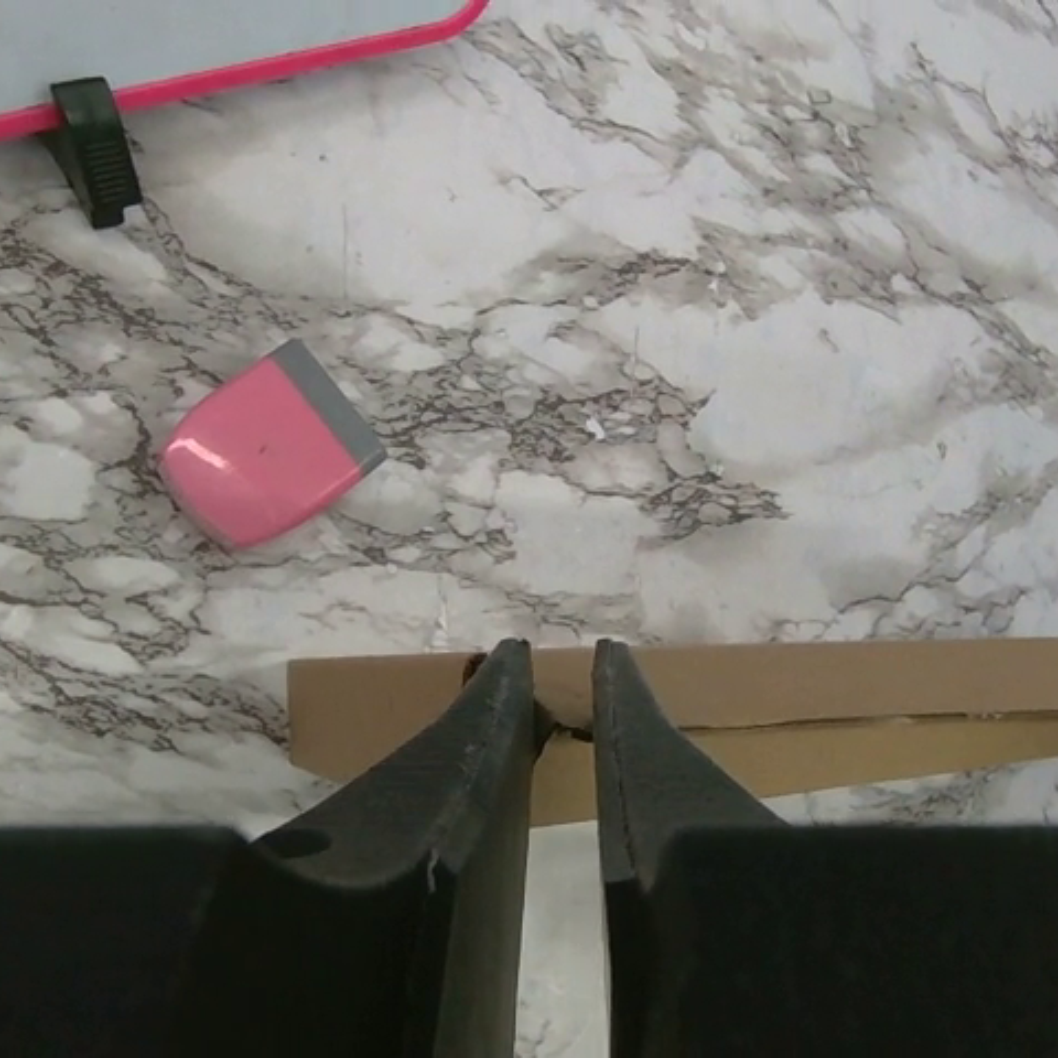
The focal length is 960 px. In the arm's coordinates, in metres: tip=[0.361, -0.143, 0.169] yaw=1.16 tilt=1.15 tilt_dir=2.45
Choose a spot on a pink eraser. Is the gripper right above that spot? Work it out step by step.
Pink eraser: pixel (274, 446)
Going straight down, the gripper lands at: (365, 687)
Offset right in the picture ≈ -0.018 m
Offset up in the picture ≈ 0.066 m
Picture right, in the arm's axes = (cos(yaw), sin(yaw)) = (cos(1.16), sin(1.16)) = (0.399, 0.917)
Picture up, in the arm's axes = (-sin(yaw), cos(yaw)) = (-0.917, 0.399)
Move = offset right × picture right + offset up × picture up = -0.018 × (0.399, 0.917) + 0.066 × (-0.917, 0.399) = (-0.068, 0.010) m
New position = tip + move = (0.361, -0.143) + (-0.068, 0.010) = (0.293, -0.133) m
Distance to move = √((-0.068)² + 0.010²) = 0.069 m
Lined up (within 0.02 m)? 0.069 ≥ 0.02, so no
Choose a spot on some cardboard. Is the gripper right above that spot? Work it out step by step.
Cardboard: pixel (812, 715)
Going straight down, the gripper lands at: (365, 687)
Offset right in the picture ≈ 0.061 m
Offset up in the picture ≈ -0.008 m
Picture right, in the arm's axes = (cos(yaw), sin(yaw)) = (cos(1.16), sin(1.16)) = (0.399, 0.917)
Picture up, in the arm's axes = (-sin(yaw), cos(yaw)) = (-0.917, 0.399)
Move = offset right × picture right + offset up × picture up = 0.061 × (0.399, 0.917) + (-0.008) × (-0.917, 0.399) = (0.032, 0.053) m
New position = tip + move = (0.361, -0.143) + (0.032, 0.053) = (0.393, -0.090) m
Distance to move = √(0.032² + 0.053²) = 0.062 m
Lined up (within 0.02 m)? 0.062 ≥ 0.02, so no
